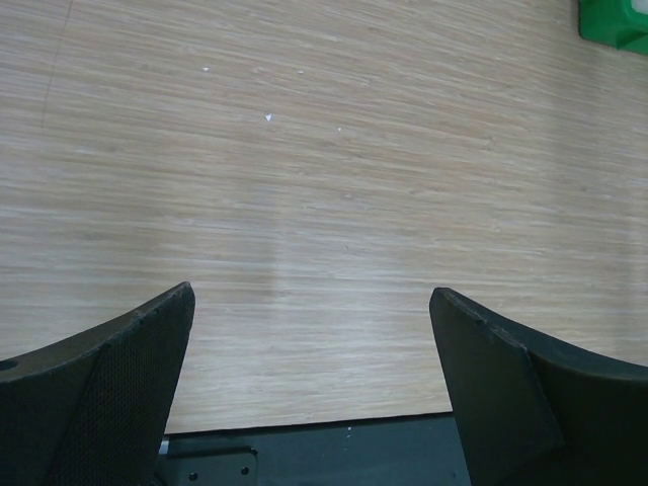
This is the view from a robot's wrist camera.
[request] What's the depth to pixel 86,287?
[reply] Approximately 11.7 inches
[request] What's the depth to pixel 306,463?
[reply] Approximately 13.6 inches
[request] What's the depth to pixel 49,219?
[reply] Approximately 11.4 inches
[request] What's the depth to pixel 501,309?
[reply] Approximately 16.5 inches
[request] What's the depth to pixel 378,232?
[reply] Approximately 14.8 inches
